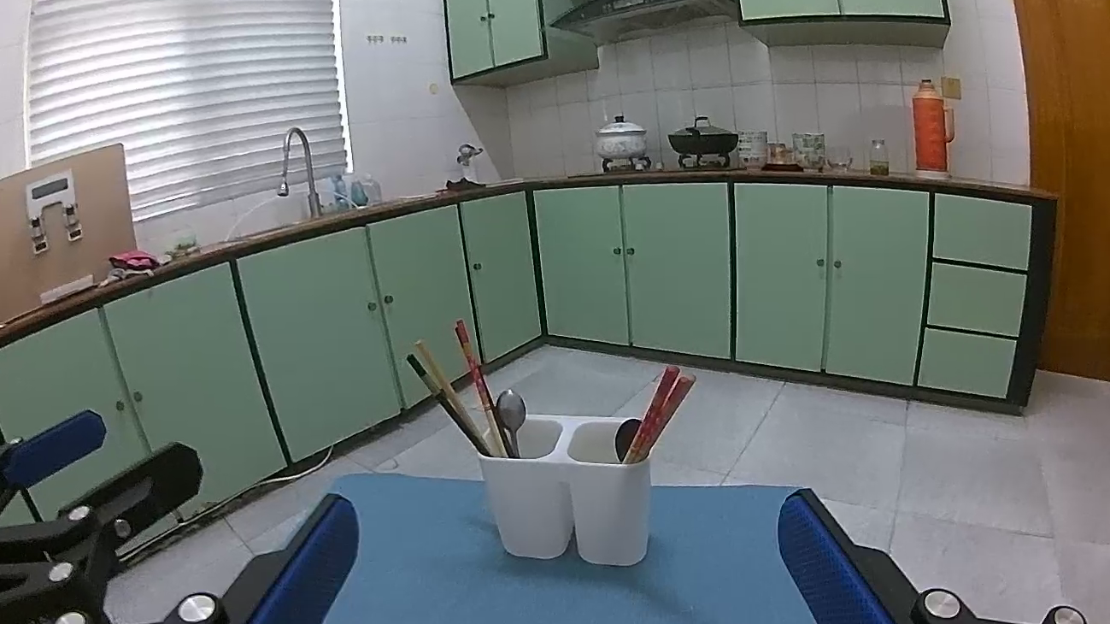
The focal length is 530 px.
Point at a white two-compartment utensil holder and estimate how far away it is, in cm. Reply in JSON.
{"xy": [565, 482], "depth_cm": 43.3}
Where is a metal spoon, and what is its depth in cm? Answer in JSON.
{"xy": [513, 413], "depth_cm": 49.3}
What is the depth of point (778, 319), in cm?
184.9
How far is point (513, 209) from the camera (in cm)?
226.4
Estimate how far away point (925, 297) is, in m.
1.479
